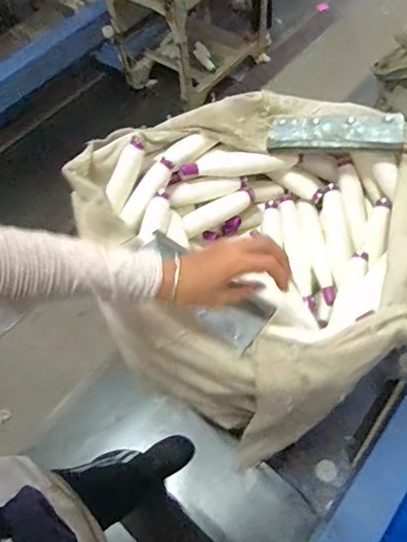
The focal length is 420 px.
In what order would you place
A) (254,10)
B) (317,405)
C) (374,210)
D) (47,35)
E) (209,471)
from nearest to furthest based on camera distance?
(317,405), (374,210), (209,471), (47,35), (254,10)

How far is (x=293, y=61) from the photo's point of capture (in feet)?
6.93

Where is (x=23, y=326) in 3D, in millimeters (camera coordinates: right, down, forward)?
(-613, 188, 1450)

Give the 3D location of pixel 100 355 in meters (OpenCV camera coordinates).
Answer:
(-0.324, 0.268, 1.341)

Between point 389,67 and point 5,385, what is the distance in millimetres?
1567

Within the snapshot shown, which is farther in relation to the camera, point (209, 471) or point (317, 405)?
point (209, 471)

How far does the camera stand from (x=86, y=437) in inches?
49.89

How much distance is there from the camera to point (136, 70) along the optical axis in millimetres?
1850

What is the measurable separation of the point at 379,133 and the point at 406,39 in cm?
84.0

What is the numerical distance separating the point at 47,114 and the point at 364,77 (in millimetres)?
1503

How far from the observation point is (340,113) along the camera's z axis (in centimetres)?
65.0

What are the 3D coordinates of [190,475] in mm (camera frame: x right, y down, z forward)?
(-35, 572, 1190)

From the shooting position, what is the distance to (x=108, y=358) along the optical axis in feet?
4.36

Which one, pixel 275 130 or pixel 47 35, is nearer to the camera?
pixel 275 130

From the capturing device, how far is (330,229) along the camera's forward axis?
0.69 metres

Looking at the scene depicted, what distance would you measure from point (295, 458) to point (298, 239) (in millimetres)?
737

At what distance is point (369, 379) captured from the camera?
47.25 inches

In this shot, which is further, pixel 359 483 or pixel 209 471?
pixel 209 471

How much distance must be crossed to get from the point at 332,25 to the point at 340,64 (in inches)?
9.18

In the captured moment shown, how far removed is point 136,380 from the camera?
4.175 feet

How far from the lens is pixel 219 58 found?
70.67 inches

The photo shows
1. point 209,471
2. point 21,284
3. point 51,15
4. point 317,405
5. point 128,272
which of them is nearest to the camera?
point 21,284

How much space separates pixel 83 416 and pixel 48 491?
2.484 ft
